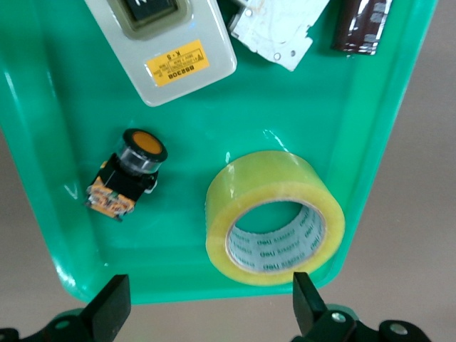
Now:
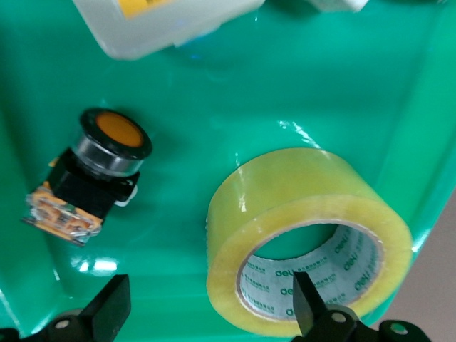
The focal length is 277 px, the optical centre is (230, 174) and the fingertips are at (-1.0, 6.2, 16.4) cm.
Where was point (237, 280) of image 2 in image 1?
[227, 242]
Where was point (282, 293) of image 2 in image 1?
[261, 256]
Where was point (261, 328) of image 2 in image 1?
[245, 278]
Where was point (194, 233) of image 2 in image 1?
[196, 213]
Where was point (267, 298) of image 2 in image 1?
[249, 258]
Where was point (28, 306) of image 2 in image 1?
[80, 267]
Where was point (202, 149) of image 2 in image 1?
[201, 153]
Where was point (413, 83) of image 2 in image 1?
[344, 106]
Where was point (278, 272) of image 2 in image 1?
[259, 242]
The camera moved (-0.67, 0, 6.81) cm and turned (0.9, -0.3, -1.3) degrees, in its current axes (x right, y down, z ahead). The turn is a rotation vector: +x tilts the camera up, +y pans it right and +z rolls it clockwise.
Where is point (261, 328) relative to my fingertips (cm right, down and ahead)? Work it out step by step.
Same point in image 1: (245, 278)
Lens distortion: small
With the camera's turn undone = (245, 278) rotated by (-0.9, 0.3, 1.3) degrees = (244, 283)
Disparity in y = 283 − 328 = -45 px
Pixels from centre = 283 − 174 = 109 px
Depth = (focal length × move down − pixels from centre × move ahead) / disparity = (277 × 0 − 109 × 6.81) / (-45) = (0 − 742.29) / (-45) = -742.29 / (-45) = 16.5 cm
Right of the camera = (x − centre x) × depth / focal length = (261 − 230) × 16.5 / 277 = 1.8 cm
Down from the camera = (y − centre y) × depth / focal length = (328 − 174) × 16.5 / 277 = 9.2 cm
From the fingertips = (right, down, depth) − fingertips = (1.8, 9.2, 16.5) − (-1.0, 6.2, 16.4) = (2.8, 3.0, 0.1) cm
Between the fingers? no
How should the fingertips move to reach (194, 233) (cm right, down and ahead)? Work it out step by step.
Same point in image 1: (196, 213)
Lens distortion: small
With the camera's turn undone = (196, 213) rotated by (-0.9, 0.3, 1.3) degrees = (196, 217)
Disparity in y = 217 − 233 = -16 px
Pixels from centre = 217 − 174 = 43 px
Depth = (focal length × move down − pixels from centre × move ahead) / disparity = (277 × 0 − 43 × 6.81) / (-16) = (0 − 292.83) / (-16) = -292.83 / (-16) = 18.3 cm
Right of the camera = (x − centre x) × depth / focal length = (194 − 230) × 18.3 / 277 = -2.4 cm
Down from the camera = (y − centre y) × depth / focal length = (233 − 174) × 18.3 / 277 = 3.9 cm
From the fingertips = (right, down, depth) − fingertips = (-2.4, 3.9, 18.3) − (-1.0, 6.2, 16.4) = (-1.4, -2.3, 1.9) cm
Between the fingers? no
